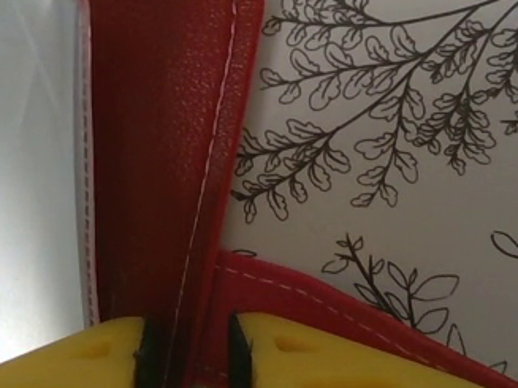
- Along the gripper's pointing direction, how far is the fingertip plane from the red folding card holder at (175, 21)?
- 0.020 m.
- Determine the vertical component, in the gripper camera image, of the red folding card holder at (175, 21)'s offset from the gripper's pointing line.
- 0.044 m up.
